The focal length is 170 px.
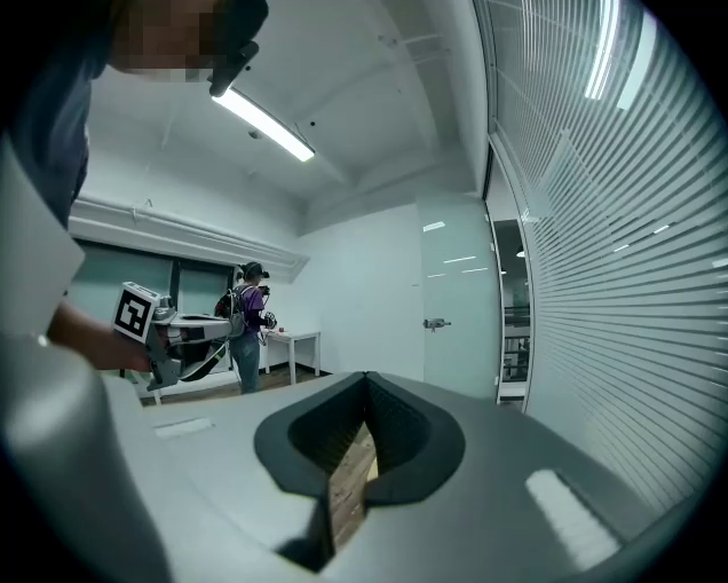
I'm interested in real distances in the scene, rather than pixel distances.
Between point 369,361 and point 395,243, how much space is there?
165.2 centimetres

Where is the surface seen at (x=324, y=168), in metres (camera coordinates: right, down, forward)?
(-0.581, -1.779, 2.177)

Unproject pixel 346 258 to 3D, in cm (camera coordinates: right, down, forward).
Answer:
(-27.2, -50.8, 261.1)

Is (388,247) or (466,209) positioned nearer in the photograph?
(466,209)

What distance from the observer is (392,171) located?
2339 mm

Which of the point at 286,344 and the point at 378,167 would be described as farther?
the point at 286,344

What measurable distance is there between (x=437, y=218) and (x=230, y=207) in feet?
9.401

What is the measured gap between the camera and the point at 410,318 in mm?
2077

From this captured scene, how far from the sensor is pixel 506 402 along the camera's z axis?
1.485m

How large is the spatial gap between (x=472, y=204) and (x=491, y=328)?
134.6cm

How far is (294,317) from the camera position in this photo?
3124mm

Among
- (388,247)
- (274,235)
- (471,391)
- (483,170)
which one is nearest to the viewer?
(483,170)

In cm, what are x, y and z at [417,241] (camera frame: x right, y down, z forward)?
(66.8, -63.3, 207.2)

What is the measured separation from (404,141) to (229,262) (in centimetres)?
315.9

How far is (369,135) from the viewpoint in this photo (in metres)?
1.891

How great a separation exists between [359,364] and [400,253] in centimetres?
164.5

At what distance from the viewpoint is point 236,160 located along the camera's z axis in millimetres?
1954

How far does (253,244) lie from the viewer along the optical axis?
2.233 meters

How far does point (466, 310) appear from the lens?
1474mm

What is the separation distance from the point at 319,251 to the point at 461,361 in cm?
260.9

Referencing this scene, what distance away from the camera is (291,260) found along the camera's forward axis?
309.5cm

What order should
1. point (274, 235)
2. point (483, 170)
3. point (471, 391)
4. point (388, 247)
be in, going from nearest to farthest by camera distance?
point (483, 170)
point (471, 391)
point (388, 247)
point (274, 235)

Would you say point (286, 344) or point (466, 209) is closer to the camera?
point (466, 209)
